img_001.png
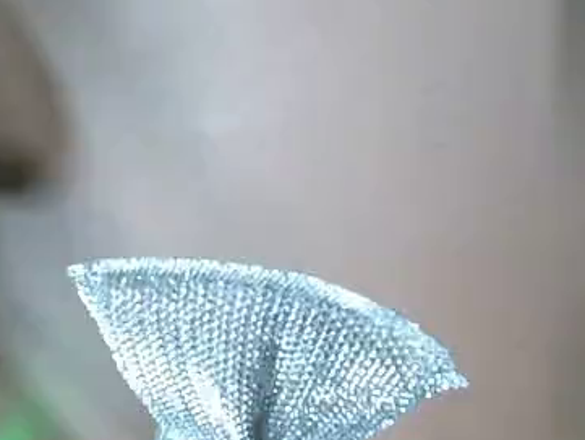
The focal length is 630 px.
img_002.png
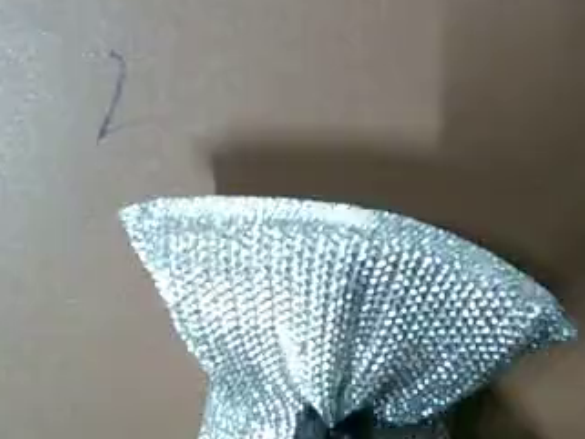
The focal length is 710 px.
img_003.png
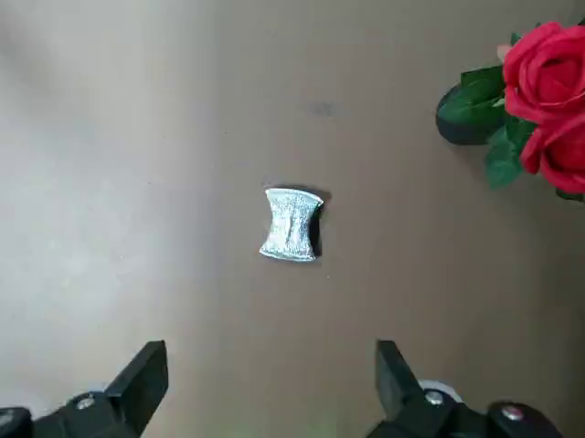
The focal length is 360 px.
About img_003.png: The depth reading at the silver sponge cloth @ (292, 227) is 58.9cm.
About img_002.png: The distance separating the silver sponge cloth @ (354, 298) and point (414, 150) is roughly 3.4cm.
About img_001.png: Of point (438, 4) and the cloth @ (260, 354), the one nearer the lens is the cloth @ (260, 354).
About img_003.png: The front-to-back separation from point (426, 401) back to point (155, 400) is 3.2cm.
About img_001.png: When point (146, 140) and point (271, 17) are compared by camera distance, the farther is point (146, 140).
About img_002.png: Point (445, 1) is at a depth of 13.0cm.
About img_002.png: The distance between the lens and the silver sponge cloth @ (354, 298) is 14.0cm.
